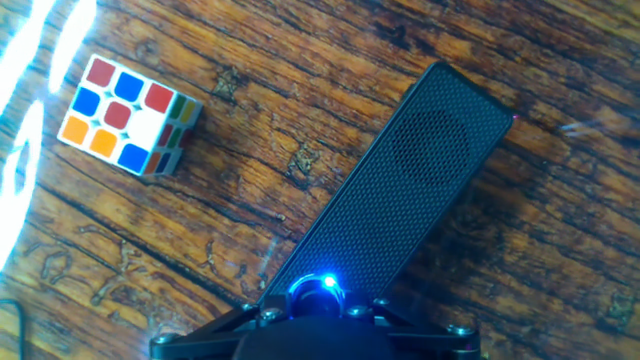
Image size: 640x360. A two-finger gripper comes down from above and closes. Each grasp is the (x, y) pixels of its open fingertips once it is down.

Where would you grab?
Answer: [[125, 178], [150, 60]]

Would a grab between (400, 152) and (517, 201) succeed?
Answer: No

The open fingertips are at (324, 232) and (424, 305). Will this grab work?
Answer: No

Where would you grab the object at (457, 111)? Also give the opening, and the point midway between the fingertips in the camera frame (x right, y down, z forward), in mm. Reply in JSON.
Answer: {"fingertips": [[339, 155], [439, 229]], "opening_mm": 83, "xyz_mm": [44, 11, 298]}

